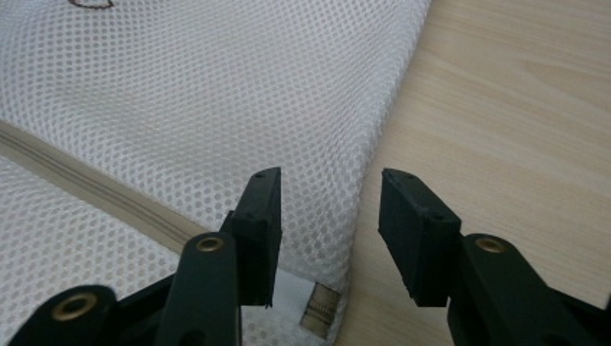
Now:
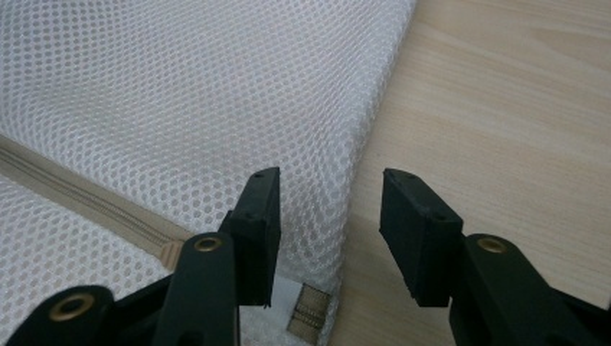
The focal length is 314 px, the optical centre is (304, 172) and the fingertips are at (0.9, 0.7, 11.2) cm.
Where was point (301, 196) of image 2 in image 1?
[315, 203]
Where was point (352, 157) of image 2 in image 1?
[362, 170]
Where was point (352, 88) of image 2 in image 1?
[362, 107]
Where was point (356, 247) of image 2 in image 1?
[362, 252]
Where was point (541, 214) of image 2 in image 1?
[527, 227]
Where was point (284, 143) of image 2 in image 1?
[299, 154]
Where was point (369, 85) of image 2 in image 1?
[378, 105]
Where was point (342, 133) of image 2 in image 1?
[353, 147]
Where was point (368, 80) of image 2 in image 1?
[377, 100]
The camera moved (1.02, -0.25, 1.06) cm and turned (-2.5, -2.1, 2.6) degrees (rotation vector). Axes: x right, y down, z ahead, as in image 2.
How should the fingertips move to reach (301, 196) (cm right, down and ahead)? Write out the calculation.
In image 1: (315, 203)
Lens distortion: small
Without the rotation = (315, 203) rotated by (2.5, 2.1, -2.6) degrees = (328, 188)
Parallax in x = 328 - 301 = 27 px
Pixels from centre = 328 - 304 = 24 px
Depth = (focal length * move right - pixels from centre * move ahead) / parallax = (314 * 1.02 - 24 * 1.06) / 27 = (320.28 - 25.44) / 27 = 294.84 / 27 = 10.9 cm
Right of the camera = (x - centre x) * depth / focal length = (301 - 304) * 10.9 / 314 = -0.1 cm
Down from the camera = (y - centre y) * depth / focal length = (196 - 172) * 10.9 / 314 = 0.8 cm
From the fingertips = (right, down, depth) - fingertips = (-0.1, 0.8, 10.9) - (0.9, 0.7, 11.2) = (-1.0, 0.1, -0.3) cm
Between the fingers? yes
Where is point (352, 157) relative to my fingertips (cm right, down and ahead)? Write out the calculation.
In image 1: (362, 170)
Lens distortion: small
Without the rotation = (362, 170) rotated by (2.5, 2.1, -2.6) degrees = (374, 153)
Parallax in x = 374 - 352 = 22 px
Pixels from centre = 374 - 304 = 70 px
Depth = (focal length * move right - pixels from centre * move ahead) / parallax = (314 * 1.02 - 70 * 1.06) / 22 = (320.28 - 74.2) / 22 = 246.08 / 22 = 11.2 cm
Right of the camera = (x - centre x) * depth / focal length = (352 - 304) * 11.2 / 314 = 1.7 cm
Down from the camera = (y - centre y) * depth / focal length = (157 - 172) * 11.2 / 314 = -0.5 cm
From the fingertips = (right, down, depth) - fingertips = (1.7, -0.5, 11.2) - (0.9, 0.7, 11.2) = (0.8, -1.2, 0.0) cm
Between the fingers? maybe
